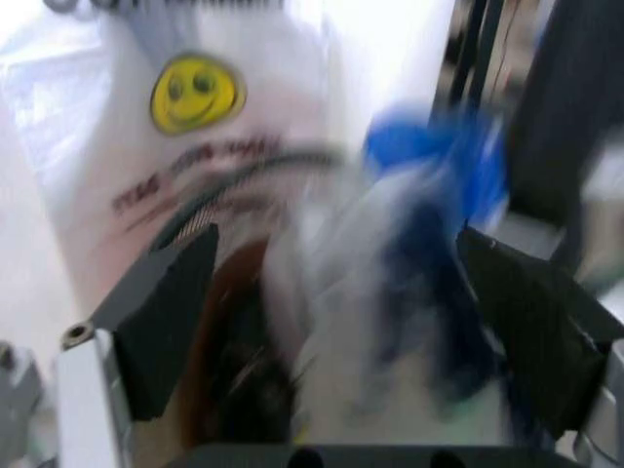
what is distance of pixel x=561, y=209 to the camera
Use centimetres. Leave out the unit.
63.6

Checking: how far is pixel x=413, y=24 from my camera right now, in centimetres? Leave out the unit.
54.7

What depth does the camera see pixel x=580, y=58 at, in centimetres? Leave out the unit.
54.4

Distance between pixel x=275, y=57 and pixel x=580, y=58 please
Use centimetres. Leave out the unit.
54.2

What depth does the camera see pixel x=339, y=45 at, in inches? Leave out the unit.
18.6

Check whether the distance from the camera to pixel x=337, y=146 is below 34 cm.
no

